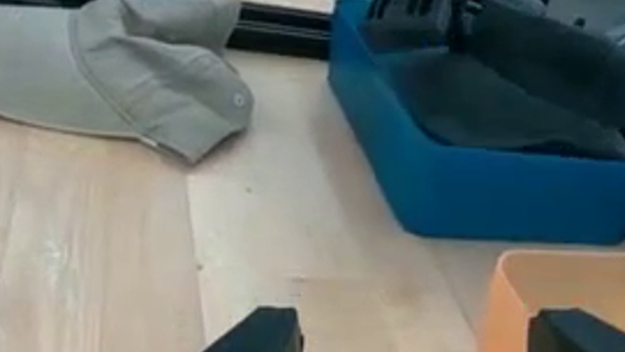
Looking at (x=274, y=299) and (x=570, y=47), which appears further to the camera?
(x=570, y=47)

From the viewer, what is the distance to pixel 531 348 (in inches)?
4.03

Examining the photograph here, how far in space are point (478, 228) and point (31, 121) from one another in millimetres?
288

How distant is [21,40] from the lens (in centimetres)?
49.0

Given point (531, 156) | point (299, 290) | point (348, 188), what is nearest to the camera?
point (299, 290)

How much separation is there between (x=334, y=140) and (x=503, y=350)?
0.254m

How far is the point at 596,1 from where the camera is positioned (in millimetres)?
3785

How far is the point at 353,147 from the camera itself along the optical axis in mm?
546

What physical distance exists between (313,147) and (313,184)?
0.168ft

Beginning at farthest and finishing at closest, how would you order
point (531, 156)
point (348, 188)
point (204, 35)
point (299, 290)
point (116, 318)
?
point (204, 35) → point (348, 188) → point (531, 156) → point (299, 290) → point (116, 318)

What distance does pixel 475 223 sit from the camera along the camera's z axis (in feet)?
1.514

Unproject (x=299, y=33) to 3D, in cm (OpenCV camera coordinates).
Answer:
(-1.1, -12.5, 66.9)

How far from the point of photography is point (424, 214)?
0.453 m

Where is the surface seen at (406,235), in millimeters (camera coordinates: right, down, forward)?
(58, 37, 460)

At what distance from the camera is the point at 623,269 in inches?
14.22

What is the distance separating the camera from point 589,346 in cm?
8.6

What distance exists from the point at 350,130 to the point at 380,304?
0.199 metres

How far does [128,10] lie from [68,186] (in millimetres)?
153

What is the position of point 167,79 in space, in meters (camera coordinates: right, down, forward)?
(-0.095, -0.063, 0.500)

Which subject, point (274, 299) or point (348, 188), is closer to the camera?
point (274, 299)

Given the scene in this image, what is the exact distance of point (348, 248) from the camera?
1.426 feet

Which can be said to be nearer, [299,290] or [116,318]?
[116,318]

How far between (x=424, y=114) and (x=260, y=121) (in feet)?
0.408
